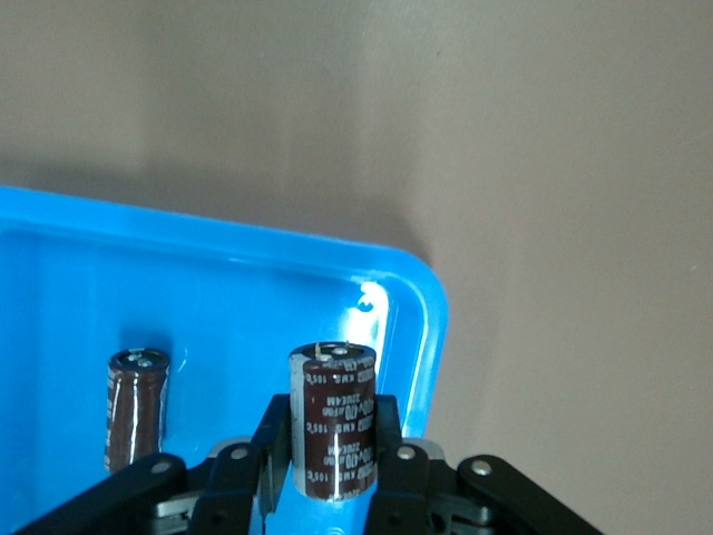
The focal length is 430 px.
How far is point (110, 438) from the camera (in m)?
0.22
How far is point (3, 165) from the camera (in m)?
0.22
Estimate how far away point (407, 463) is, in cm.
11.4
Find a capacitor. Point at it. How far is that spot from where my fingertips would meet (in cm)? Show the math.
Where the fingertips would meet: at (332, 435), depth ≈ 16.4 cm
Capacitor: at (334, 421), depth ≈ 13.4 cm
Forward = object depth − fingertip depth = 13.4 − 16.4 = -3.0 cm
Right of the fingertips ≈ 0.2 cm
Down from the fingertips ≈ -1.6 cm
Total distance = √(forward² + right² + down²) = √((-3.0)² + 0.2² + (-1.6)²) = 3.4 cm
